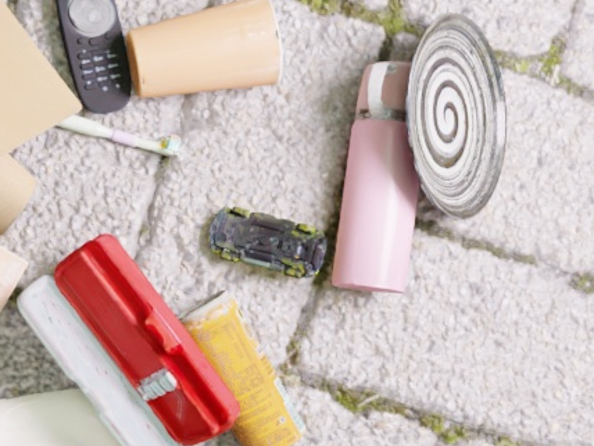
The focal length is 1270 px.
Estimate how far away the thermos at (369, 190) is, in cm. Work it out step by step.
Edge pixels: (397, 60), (368, 291)
True size across the view ≈ 20.4 cm
Size in pixels = √((397 − 368)² + (291 − 60)²) = 233 px
Distance = focal length × true size ÷ size in pixels = 1270 × 20.4 ÷ 233 = 111.2 cm
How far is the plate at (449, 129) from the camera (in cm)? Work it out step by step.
Edge pixels: (449, 14), (462, 219)
True size across the view ≈ 17.9 cm
Size in pixels = √((462 − 449)² + (219 − 14)²) = 205 px
Distance = focal length × true size ÷ size in pixels = 1270 × 17.9 ÷ 205 = 110.9 cm
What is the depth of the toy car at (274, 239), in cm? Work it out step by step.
Edge pixels: (208, 227), (325, 257)
True size across the view ≈ 10.7 cm
Size in pixels = √((325 − 208)² + (257 − 227)²) = 121 px
Distance = focal length × true size ÷ size in pixels = 1270 × 10.7 ÷ 121 = 112.3 cm
